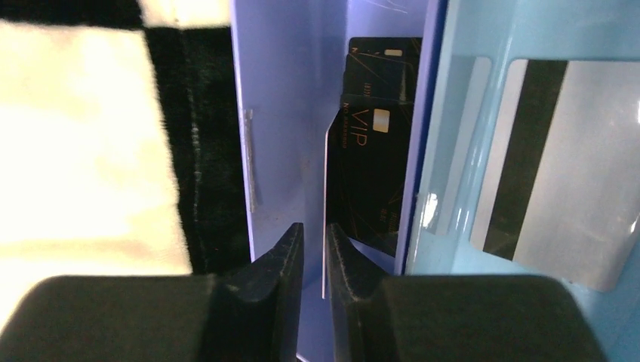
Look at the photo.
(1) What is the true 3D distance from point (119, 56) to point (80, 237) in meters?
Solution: 0.076
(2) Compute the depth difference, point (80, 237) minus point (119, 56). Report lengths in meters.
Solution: 0.023
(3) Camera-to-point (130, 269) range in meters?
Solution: 0.148
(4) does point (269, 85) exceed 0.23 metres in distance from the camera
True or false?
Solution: False
